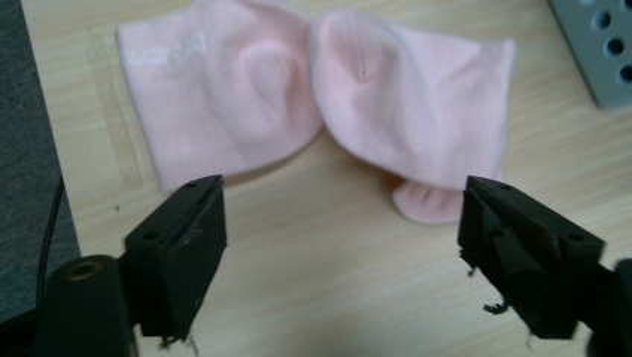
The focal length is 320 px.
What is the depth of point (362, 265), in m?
0.165
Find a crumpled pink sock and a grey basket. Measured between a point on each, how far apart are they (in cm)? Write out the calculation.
Crumpled pink sock: at (321, 95), depth ≈ 15.4 cm
Grey basket: at (599, 45), depth ≈ 16.8 cm
Offset in the image plane ≈ 14.9 cm
Depth offset = 16.8 − 15.4 = 1.4 cm
Total distance = √(offset in the image plane² + depth offset²) = √(14.9² + 1.4²) = 15.0 cm
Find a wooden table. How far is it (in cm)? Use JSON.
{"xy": [321, 283], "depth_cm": 16.3}
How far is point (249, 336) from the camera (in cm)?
15.8
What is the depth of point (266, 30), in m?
0.162
